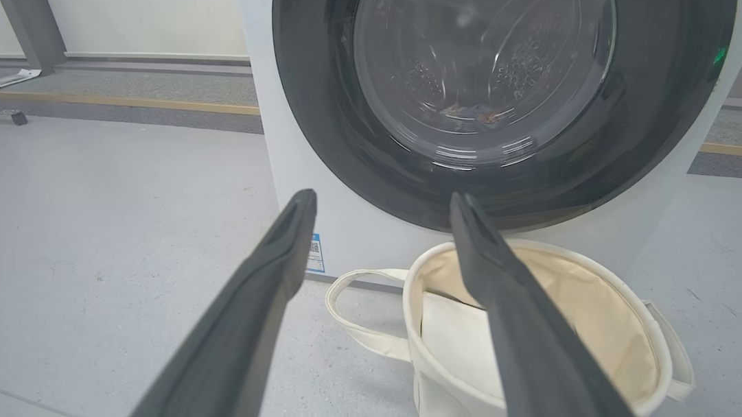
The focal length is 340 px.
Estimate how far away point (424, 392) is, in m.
0.392
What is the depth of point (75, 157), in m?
1.232
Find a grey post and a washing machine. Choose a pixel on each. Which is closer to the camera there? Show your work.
Grey post: at (43, 46), depth ≈ 158.7 cm
Washing machine: at (497, 62), depth ≈ 45.3 cm
Comparison: 45.3 < 158.7
Closer to the camera: washing machine
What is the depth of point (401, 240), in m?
0.604
